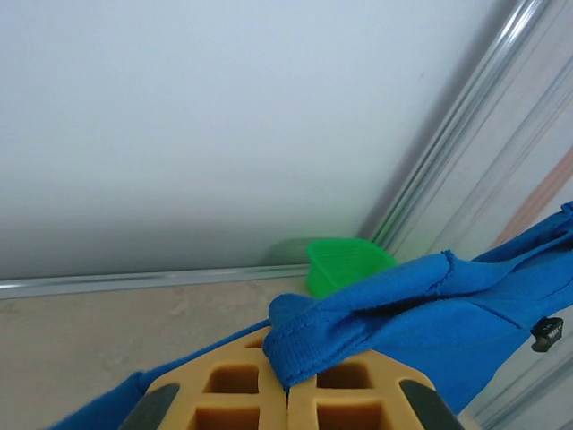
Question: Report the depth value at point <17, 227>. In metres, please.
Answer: 0.595 m

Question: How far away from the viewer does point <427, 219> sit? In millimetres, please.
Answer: 890 mm

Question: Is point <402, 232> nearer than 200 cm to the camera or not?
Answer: Yes

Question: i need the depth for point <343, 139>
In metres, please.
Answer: 0.805 m

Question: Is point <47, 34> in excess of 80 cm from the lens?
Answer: No

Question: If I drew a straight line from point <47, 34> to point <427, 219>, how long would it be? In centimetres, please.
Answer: 84.7 cm

